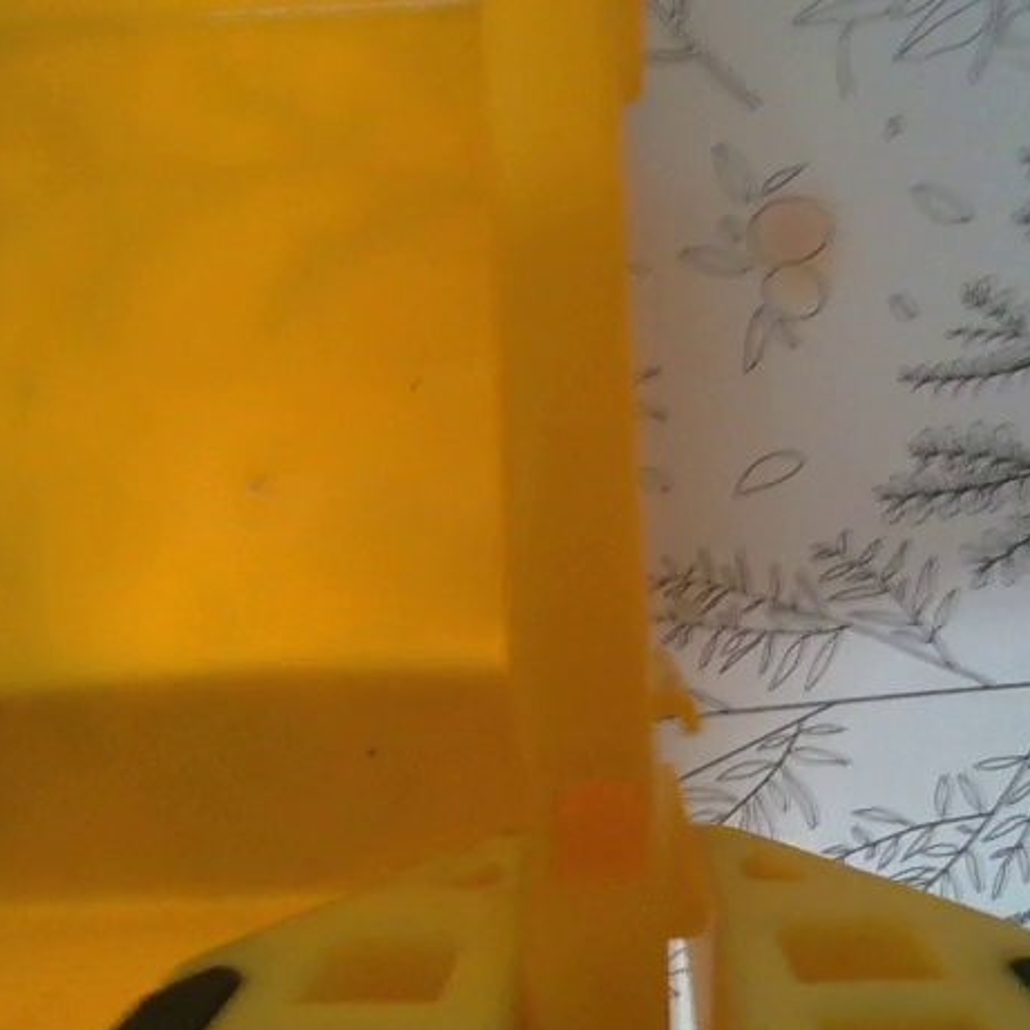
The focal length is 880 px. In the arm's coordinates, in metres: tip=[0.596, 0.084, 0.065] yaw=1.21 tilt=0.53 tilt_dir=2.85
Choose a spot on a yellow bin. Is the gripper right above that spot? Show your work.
Yellow bin: pixel (204, 296)
Spot straight below the gripper: (620, 868)
Gap right in the image ≈ -0.066 m
Gap up in the image ≈ 0.080 m
Image right, in the arm's axes = (cos(yaw), sin(yaw)) = (cos(1.21), sin(1.21)) = (0.353, 0.936)
Image up, in the arm's axes = (-sin(yaw), cos(yaw)) = (-0.936, 0.353)
Move = gap right × image right + gap up × image up = -0.066 × (0.353, 0.936) + 0.080 × (-0.936, 0.353) = (-0.098, -0.034) m
Target = tip + move = (0.596, 0.084) + (-0.098, -0.034) = (0.498, 0.050) m
Distance to move = √((-0.098)² + (-0.034)²) = 0.104 m
Lined up (within 0.02 m)? 0.104 ≥ 0.02, so no
